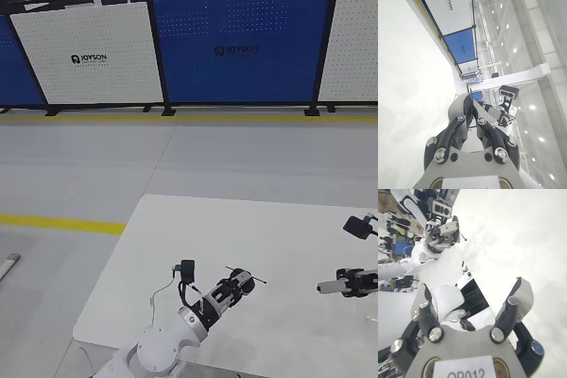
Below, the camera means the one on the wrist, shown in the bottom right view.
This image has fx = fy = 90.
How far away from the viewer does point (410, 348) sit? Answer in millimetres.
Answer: 65 millimetres
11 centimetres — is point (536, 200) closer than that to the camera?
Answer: No
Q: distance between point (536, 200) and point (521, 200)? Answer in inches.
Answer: 1.7 inches
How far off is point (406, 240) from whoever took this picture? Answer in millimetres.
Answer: 2567 millimetres
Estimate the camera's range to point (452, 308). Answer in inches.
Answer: 19.2 inches
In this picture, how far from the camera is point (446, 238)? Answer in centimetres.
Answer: 20.5 centimetres
